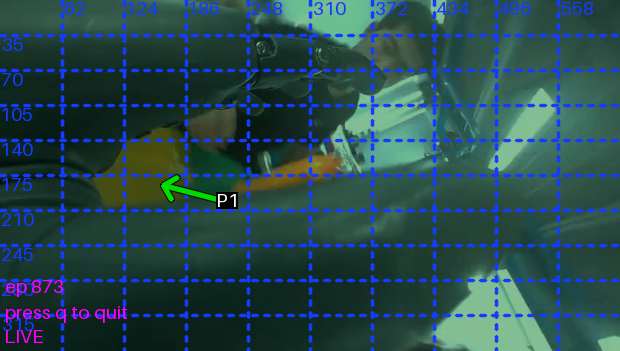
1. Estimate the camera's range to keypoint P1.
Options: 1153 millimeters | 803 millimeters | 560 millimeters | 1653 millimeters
560 millimeters
